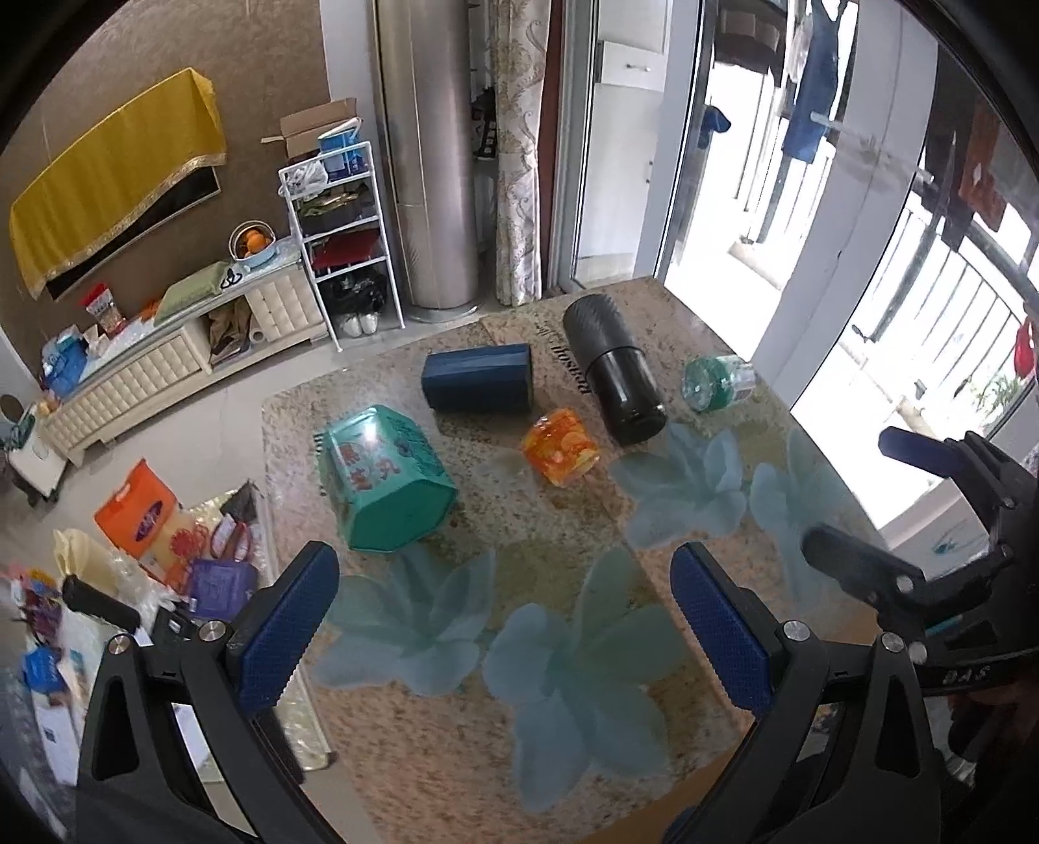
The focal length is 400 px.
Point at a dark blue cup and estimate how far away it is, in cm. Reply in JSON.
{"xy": [478, 387], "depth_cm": 41.1}
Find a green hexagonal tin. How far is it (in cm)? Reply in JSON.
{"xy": [384, 478], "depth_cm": 29.4}
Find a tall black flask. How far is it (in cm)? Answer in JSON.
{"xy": [614, 377], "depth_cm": 40.3}
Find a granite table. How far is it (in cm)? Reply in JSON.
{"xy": [455, 747], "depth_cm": 25.4}
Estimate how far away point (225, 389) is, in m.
1.49
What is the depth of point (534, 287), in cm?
169.7
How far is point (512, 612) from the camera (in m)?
0.33
